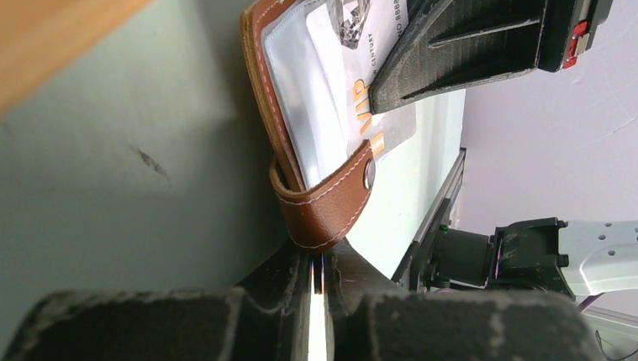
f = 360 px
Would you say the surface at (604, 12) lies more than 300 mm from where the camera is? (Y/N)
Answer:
N
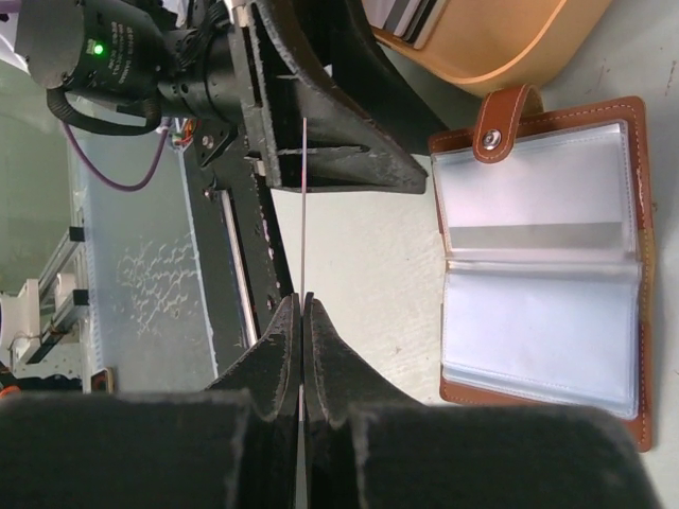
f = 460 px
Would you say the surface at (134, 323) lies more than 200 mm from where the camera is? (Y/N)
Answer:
Y
